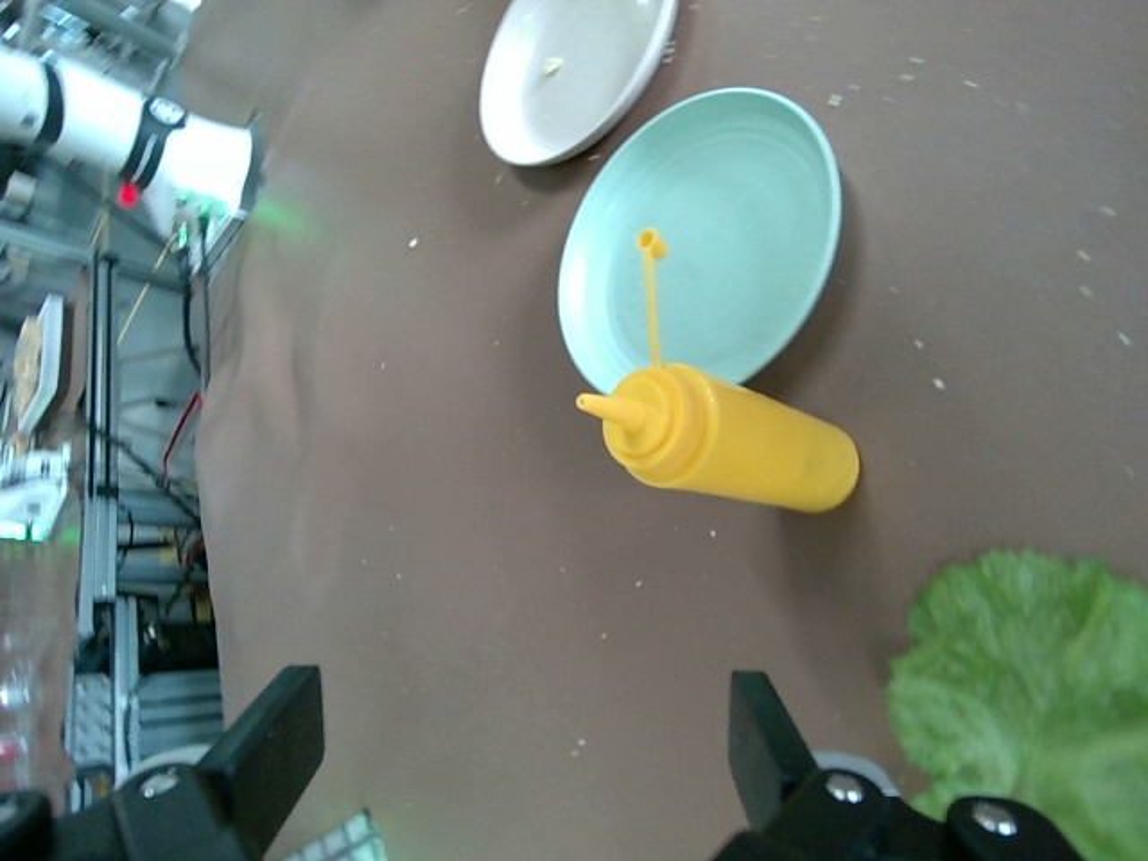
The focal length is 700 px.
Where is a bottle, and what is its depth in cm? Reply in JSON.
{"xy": [684, 429], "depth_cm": 24.3}
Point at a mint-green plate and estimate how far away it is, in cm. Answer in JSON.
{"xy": [730, 171], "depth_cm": 42.4}
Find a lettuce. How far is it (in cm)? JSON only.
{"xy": [1017, 691], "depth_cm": 28.0}
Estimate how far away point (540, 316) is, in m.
0.533
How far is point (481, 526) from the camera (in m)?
0.537
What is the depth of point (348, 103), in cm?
84.6
